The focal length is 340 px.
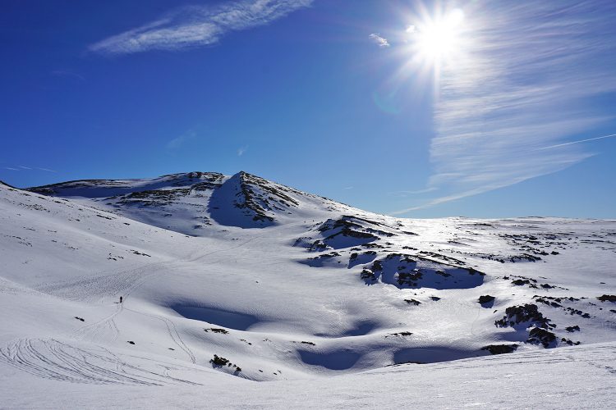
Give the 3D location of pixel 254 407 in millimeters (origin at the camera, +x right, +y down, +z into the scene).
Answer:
(-1320, 4967, 8305)

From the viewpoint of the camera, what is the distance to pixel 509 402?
23.5 feet

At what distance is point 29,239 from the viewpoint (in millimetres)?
39469

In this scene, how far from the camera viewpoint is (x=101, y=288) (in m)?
31.8

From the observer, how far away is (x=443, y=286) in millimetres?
42938

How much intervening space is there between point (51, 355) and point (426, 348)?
2450cm

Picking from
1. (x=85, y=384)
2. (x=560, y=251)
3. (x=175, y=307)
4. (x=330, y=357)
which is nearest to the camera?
(x=85, y=384)

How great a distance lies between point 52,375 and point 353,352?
20420 mm

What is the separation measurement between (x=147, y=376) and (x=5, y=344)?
20.6ft

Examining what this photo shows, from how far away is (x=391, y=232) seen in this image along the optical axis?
78000mm

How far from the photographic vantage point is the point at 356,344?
90.8 ft

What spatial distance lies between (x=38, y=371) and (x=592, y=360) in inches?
722

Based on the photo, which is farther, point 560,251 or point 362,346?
point 560,251

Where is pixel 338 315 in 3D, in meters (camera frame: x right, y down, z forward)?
(3.13, 11.23, 34.41)

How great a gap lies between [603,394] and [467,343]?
73.6ft

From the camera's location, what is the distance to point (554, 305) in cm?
3052

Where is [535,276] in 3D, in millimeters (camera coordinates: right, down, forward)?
(30365, 9574, 45094)

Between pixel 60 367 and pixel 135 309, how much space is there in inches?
618

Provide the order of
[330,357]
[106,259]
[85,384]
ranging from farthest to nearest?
[106,259] > [330,357] > [85,384]

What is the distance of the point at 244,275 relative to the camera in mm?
44062

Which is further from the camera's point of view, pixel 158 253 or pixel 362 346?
pixel 158 253

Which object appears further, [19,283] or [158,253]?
[158,253]

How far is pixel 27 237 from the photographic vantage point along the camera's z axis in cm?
3969
